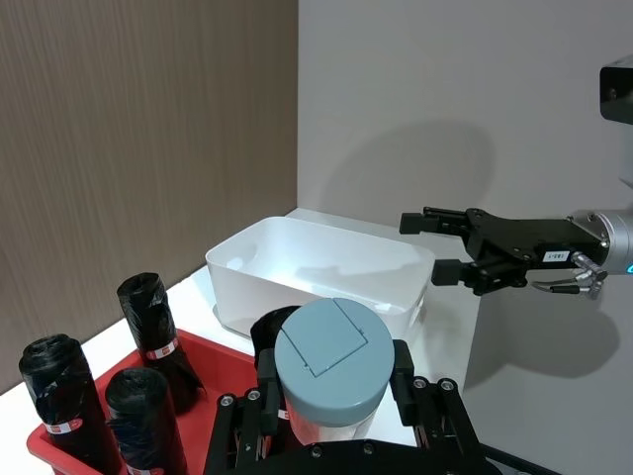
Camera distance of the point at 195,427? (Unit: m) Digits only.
0.421
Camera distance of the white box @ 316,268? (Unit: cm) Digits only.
69.3
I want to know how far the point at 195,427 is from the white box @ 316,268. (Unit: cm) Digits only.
33.6
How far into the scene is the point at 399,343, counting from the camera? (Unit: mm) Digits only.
173
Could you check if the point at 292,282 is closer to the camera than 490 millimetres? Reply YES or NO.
NO.
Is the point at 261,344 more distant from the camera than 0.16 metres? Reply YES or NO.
YES.
